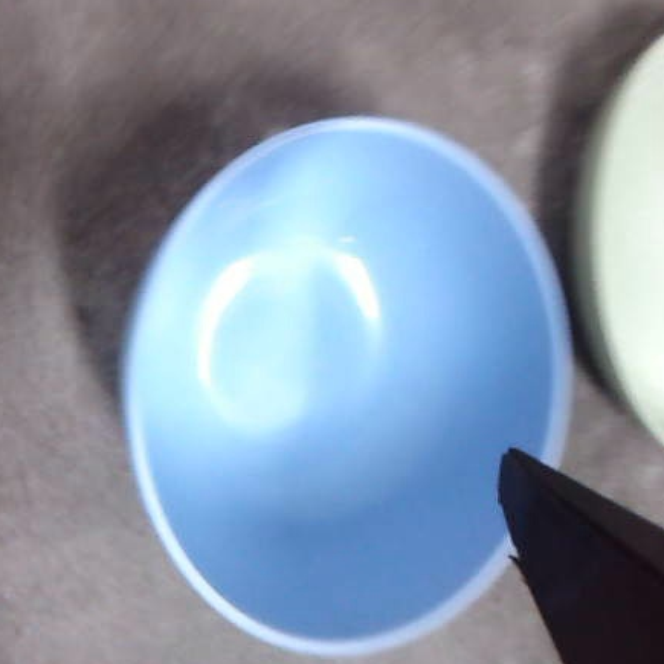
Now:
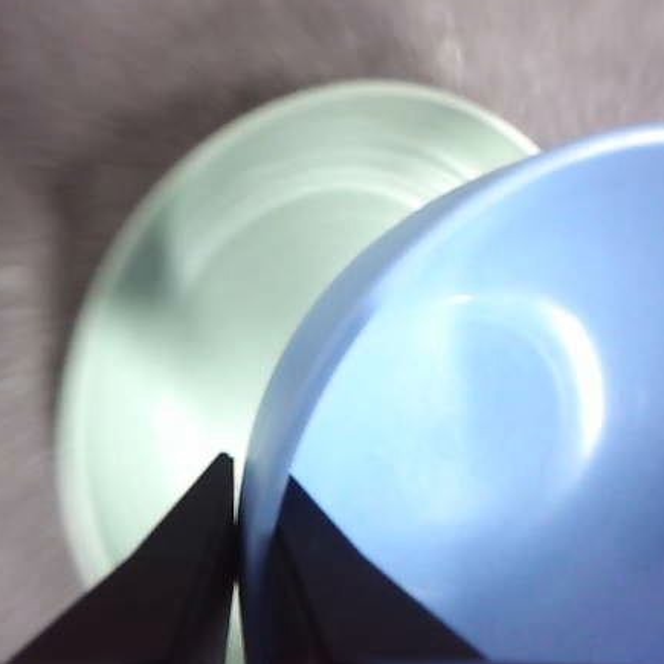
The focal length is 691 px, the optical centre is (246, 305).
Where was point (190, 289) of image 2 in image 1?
[633, 128]
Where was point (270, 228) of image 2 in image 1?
out of view
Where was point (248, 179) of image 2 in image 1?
out of view
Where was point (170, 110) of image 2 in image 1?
[638, 7]
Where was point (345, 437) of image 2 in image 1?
out of view
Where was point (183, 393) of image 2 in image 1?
[620, 198]
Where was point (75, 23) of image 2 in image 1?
out of view
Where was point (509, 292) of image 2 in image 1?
out of view
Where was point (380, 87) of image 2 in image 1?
out of view
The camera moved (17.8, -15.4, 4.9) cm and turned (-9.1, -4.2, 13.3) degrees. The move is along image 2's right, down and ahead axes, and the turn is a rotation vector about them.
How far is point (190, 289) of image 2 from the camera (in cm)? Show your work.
Same point in image 1: (633, 128)
Lens distortion: small
Without the rotation = (633, 128) rotated by (9.1, 4.2, -13.3) degrees = (660, -108)
Disparity in x = 660 - 190 = 470 px
Pixels from centre = 660 - 246 = 414 px
Depth = (focal length * move right - pixels from centre * move ahead) / disparity = (691 * 17.8 - 414 * 4.9) / 470 = (12299.8 - 2028.6) / 470 = 10271.2 / 470 = 21.9 cm
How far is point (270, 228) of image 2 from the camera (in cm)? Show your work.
Same point in image 1: out of view, so can't triangulate
Depth ~ 22.8 cm
